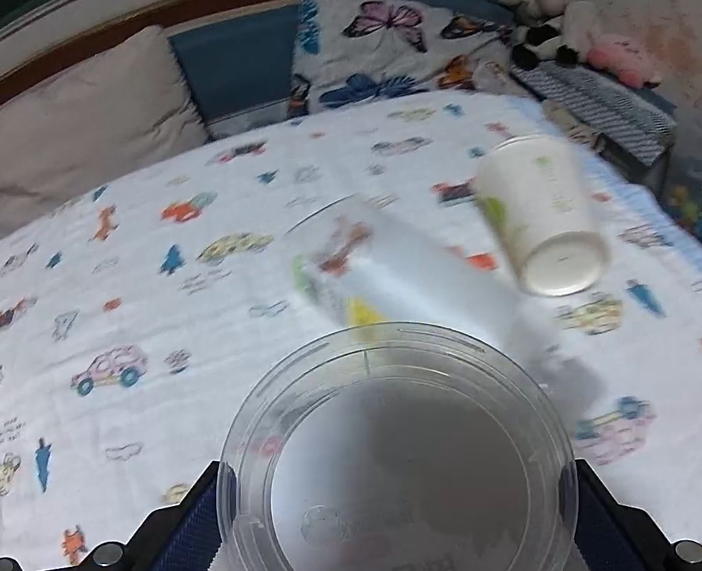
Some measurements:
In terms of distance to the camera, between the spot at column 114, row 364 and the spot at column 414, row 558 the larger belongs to the spot at column 114, row 364.
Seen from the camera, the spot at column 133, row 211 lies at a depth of 0.338 metres.
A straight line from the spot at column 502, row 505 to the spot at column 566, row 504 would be 0.018 metres long.
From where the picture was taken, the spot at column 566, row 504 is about 0.091 metres away.
